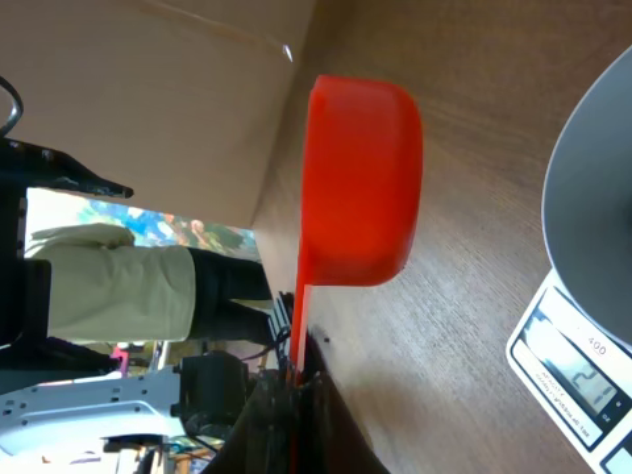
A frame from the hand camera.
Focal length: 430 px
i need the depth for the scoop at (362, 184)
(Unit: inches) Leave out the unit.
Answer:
4.0
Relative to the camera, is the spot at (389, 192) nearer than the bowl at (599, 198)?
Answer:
Yes
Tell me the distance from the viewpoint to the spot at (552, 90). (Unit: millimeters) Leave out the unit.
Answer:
293
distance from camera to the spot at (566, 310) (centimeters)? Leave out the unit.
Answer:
23.5
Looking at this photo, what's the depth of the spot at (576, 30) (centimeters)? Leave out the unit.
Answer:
28.4
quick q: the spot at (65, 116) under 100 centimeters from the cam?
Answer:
Yes
